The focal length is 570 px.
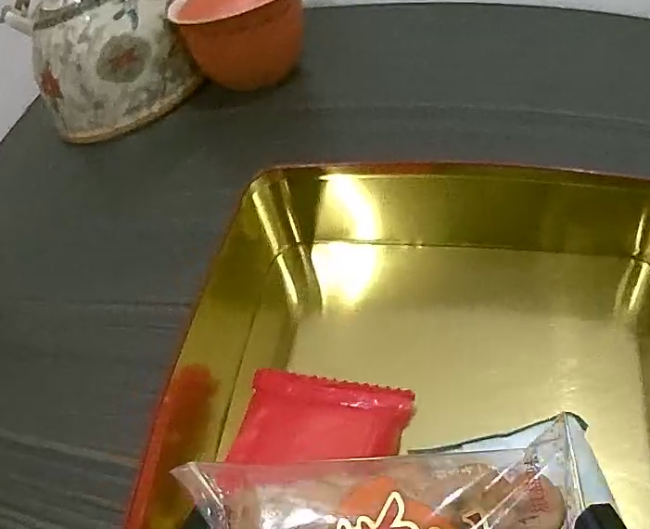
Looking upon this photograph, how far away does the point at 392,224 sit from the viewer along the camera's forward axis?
0.798ft

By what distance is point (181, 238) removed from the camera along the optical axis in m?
0.294

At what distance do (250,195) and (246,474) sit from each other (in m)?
0.138

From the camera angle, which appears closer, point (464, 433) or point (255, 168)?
point (464, 433)

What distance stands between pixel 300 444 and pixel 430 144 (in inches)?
7.28

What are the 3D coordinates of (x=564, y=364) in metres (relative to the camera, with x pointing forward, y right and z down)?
(0.200, 0.091, 0.036)

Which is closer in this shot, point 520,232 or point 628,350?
point 628,350

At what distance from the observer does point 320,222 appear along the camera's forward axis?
9.83 inches

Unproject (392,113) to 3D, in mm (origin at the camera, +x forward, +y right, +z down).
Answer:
(329, 38, -90)

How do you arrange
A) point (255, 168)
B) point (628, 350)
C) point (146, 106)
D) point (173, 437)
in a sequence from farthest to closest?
point (146, 106), point (255, 168), point (628, 350), point (173, 437)

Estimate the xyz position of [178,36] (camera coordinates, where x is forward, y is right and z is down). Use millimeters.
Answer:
(359, -102, -157)

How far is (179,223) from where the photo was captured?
0.993 ft

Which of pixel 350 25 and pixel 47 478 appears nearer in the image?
pixel 47 478

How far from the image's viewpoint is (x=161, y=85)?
367 millimetres

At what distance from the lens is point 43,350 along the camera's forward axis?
267 mm

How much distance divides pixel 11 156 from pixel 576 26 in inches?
17.58

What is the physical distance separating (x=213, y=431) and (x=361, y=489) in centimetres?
10.7

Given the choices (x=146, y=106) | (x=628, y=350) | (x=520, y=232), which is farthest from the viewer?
(x=146, y=106)

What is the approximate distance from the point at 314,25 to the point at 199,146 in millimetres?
157

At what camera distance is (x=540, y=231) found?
22.7 centimetres

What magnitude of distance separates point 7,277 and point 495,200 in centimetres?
27.9

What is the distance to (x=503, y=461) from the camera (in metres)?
0.108

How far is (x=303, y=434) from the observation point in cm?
18.7
